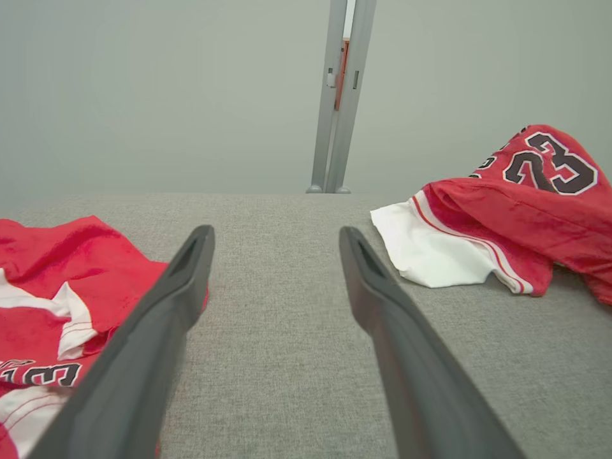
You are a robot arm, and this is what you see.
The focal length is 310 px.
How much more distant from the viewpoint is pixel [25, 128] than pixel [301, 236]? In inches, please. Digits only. 9.5
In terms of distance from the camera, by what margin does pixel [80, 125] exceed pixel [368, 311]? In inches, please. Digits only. 20.3
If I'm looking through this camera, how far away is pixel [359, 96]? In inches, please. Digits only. 26.5
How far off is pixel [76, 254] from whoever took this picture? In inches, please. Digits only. 9.8
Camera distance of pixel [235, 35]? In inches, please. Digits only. 22.5
